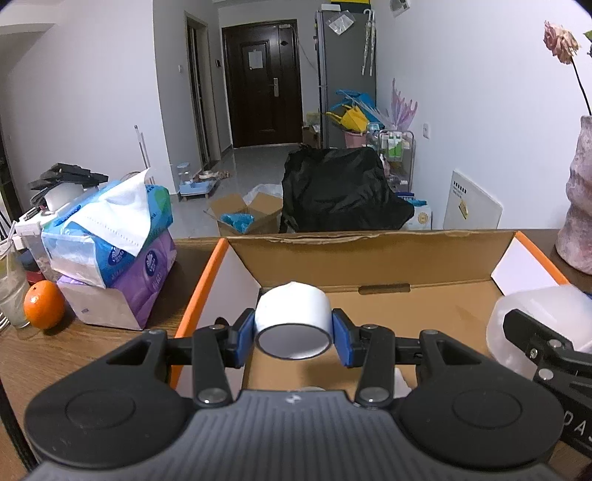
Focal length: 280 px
(1) Camera-to-surface at (141, 165) range?
(A) 2.26 m
(B) 23.43 m
(C) 10.74 m
(D) 4.92 m
Solution: A
(2) Estimate the camera's range to the surface at (123, 258).
(A) 0.06 m
(B) 0.11 m
(C) 0.22 m
Solution: C
(3) In this picture, how far from the camera is the surface at (306, 106)?
(A) 3.95 m
(B) 7.90 m
(C) 1.97 m
(D) 15.81 m
Solution: A
(4) The surface at (231, 101) and the surface at (449, 346): which is further from the camera?
(A) the surface at (231, 101)
(B) the surface at (449, 346)
Solution: A
(5) what depth is the surface at (314, 41) at
(A) 1.54 m
(B) 3.36 m
Solution: B
(6) Tell me how far into the scene the surface at (113, 298) sits, measured from the camera.
(A) 0.07 m
(B) 0.22 m
(C) 0.13 m
Solution: B
